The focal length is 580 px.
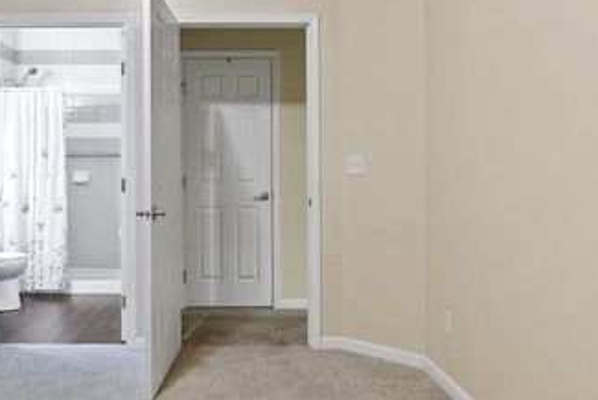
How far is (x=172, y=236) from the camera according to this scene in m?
3.27

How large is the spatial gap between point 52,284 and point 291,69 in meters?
2.82

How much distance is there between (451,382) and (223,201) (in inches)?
93.5

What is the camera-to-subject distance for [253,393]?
283 centimetres

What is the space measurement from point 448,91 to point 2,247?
160 inches

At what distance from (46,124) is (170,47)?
8.15ft

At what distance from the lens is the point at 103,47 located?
5316 millimetres

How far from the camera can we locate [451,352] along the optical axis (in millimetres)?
2944

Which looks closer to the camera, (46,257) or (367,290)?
(367,290)

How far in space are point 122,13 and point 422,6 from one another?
1.75 meters

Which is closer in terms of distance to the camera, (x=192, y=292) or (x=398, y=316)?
(x=398, y=316)

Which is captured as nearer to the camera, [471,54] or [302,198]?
[471,54]

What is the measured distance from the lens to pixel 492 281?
2.51 metres

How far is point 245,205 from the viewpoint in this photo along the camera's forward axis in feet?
15.5

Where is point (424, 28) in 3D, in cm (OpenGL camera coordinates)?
(67, 94, -329)

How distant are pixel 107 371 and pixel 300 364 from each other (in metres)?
1.06

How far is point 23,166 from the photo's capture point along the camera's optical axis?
16.5 ft

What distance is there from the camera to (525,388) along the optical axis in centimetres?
224

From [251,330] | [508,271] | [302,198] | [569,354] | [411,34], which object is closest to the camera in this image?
[569,354]

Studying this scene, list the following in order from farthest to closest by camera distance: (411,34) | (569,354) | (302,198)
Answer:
(302,198) → (411,34) → (569,354)

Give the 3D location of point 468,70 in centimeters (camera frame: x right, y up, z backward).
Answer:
(74, 58, -271)

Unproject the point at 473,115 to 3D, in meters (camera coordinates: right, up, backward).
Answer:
(0.75, 0.38, -2.67)

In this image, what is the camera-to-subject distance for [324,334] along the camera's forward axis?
3606mm
